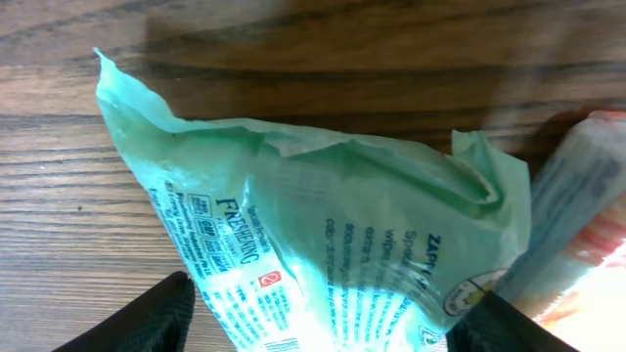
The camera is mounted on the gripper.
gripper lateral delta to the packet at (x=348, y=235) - 0.008 m to the right.
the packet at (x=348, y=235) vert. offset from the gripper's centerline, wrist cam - 0.035 m up.
